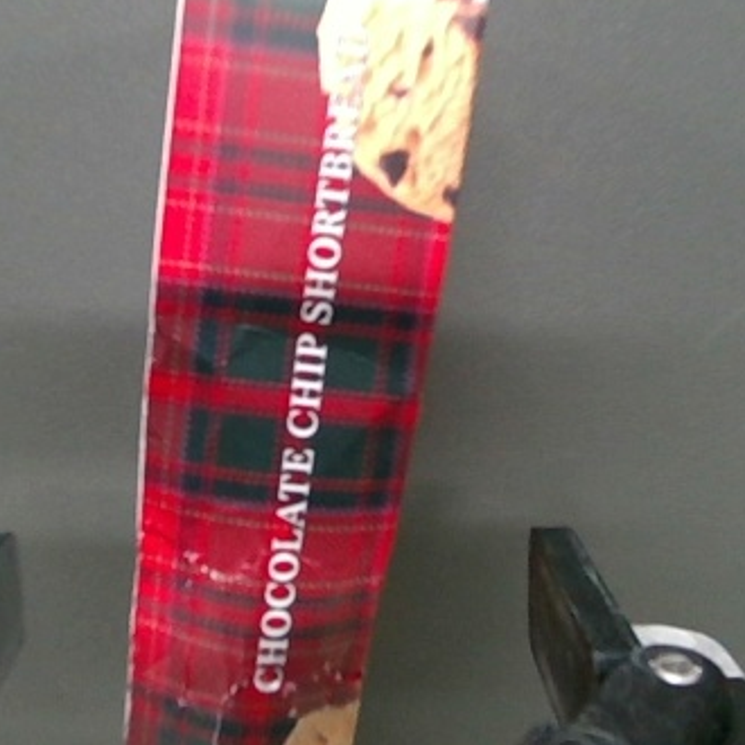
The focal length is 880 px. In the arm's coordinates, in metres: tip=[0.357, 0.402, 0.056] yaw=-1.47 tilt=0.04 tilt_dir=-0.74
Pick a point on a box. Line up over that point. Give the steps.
Box: pixel (290, 378)
Spot straight below the gripper: (266, 533)
Offset right in the picture ≈ 0.006 m
Offset up in the picture ≈ 0.036 m
Picture right, in the arm's axes = (cos(yaw), sin(yaw)) = (cos(-1.47), sin(-1.47)) = (0.101, -0.995)
Picture up, in the arm's axes = (-sin(yaw), cos(yaw)) = (0.995, 0.101)
Move = offset right * picture right + offset up * picture up = 0.006 * (0.101, -0.995) + 0.036 * (0.995, 0.101) = (0.036, -0.002) m
Target = tip + move = (0.357, 0.402) + (0.036, -0.002) = (0.393, 0.400) m
Length of the move = sqrt(0.036^2 + (-0.002)^2) = 0.036 m
Lined up before moving (within 0.02 m)? 0.036 >= 0.02, so no
